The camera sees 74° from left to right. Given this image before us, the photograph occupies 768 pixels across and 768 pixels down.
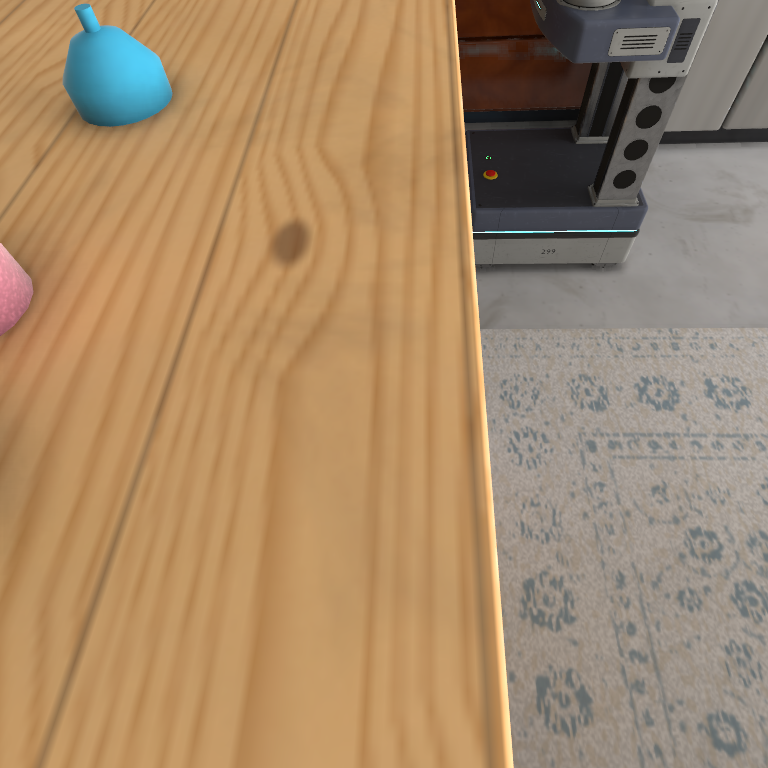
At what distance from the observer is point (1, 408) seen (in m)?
0.268

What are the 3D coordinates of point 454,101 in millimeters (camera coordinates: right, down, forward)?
(57, -230, 413)

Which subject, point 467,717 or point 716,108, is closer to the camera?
point 467,717

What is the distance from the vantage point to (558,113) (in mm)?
2331

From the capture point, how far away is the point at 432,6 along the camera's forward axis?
0.516m

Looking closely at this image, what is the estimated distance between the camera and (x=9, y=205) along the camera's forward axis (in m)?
0.366

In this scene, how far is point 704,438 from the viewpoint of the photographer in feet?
4.697

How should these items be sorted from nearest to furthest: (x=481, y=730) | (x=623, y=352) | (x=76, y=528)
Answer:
(x=481, y=730)
(x=76, y=528)
(x=623, y=352)

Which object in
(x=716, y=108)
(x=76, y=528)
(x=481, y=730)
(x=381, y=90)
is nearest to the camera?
(x=481, y=730)

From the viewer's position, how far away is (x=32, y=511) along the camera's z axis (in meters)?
0.235

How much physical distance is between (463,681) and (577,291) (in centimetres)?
176.1

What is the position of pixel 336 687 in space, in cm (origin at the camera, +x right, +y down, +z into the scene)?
(-1.8, 11.3, 18.9)

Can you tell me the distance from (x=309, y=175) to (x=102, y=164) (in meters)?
0.164

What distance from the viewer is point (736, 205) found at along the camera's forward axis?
6.471 ft

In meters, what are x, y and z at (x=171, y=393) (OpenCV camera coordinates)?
(-0.112, 0.005, 0.267)

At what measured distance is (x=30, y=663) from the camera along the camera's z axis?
0.654 feet

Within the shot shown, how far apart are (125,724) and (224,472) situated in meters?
0.101

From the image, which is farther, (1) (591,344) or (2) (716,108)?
(2) (716,108)

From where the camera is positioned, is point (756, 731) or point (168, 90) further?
point (756, 731)

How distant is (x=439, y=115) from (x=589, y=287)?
60.45 inches

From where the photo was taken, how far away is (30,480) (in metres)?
0.243

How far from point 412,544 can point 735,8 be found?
92.26 inches

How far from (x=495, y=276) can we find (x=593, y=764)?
1.409 metres
